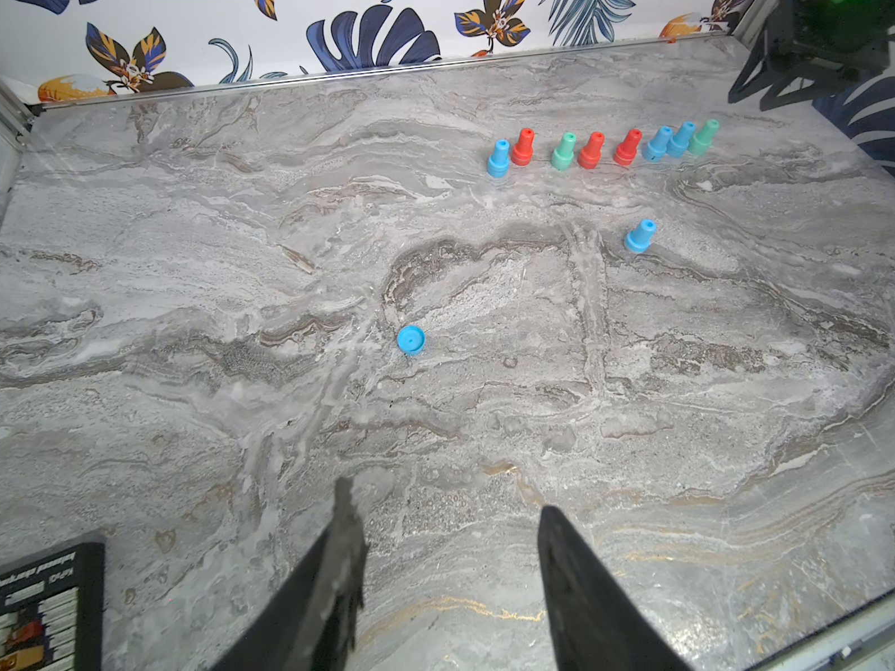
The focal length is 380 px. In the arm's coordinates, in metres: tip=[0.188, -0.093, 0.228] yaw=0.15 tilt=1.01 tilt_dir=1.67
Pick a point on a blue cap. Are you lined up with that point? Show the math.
Blue cap: at (411, 336)
Where the gripper would land if lowered straight down: (425, 547)
Offset right in the image ≈ -0.020 m
Offset up in the image ≈ 0.164 m
Image right, in the arm's axes = (cos(yaw), sin(yaw)) = (cos(0.15), sin(0.15)) = (0.989, 0.149)
Image up, in the arm's axes = (-sin(yaw), cos(yaw)) = (-0.149, 0.989)
Move = offset right × image right + offset up × image up = -0.020 × (0.989, 0.149) + 0.164 × (-0.149, 0.989) = (-0.044, 0.159) m
Target = tip + move = (0.188, -0.093) + (-0.044, 0.159) = (0.144, 0.066) m
Length of the move = √((-0.044)² + 0.159²) = 0.165 m
Lined up (within 0.02 m)? 0.165 ≥ 0.02, so no
